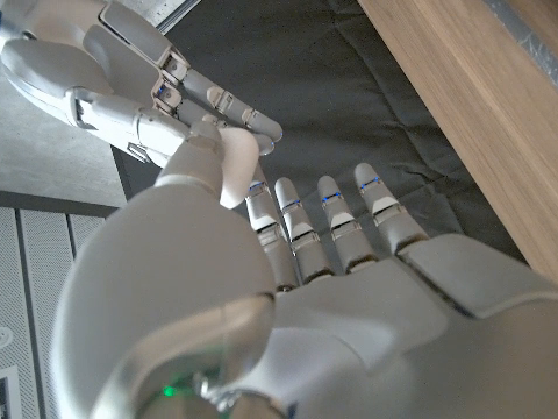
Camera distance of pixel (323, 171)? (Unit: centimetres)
57.2 cm
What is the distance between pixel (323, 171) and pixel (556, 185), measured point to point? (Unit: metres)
0.374 m
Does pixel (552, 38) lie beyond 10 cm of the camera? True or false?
True
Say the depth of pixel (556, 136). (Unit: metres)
0.226 m
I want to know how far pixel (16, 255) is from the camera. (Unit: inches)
45.2 in
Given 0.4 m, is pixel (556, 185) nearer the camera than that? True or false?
True
